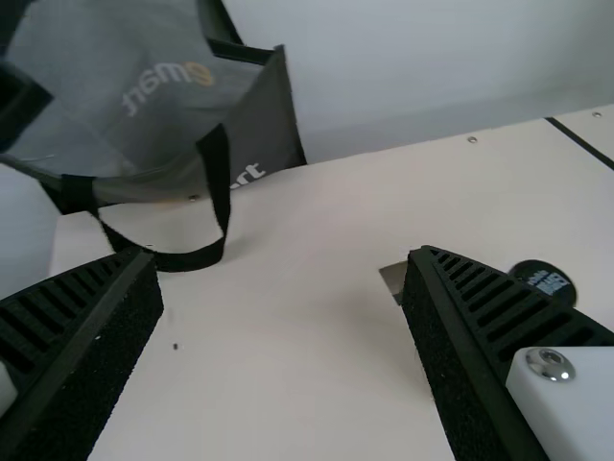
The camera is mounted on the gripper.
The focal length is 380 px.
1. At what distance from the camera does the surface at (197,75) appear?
approximately 0.532 meters
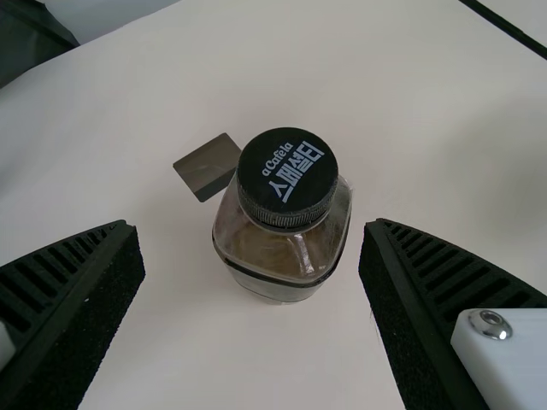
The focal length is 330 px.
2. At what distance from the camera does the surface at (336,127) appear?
approximately 0.339 meters
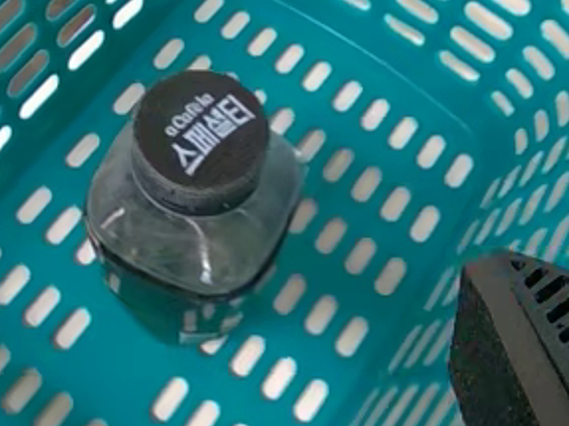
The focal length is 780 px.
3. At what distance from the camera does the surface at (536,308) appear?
approximately 0.103 meters
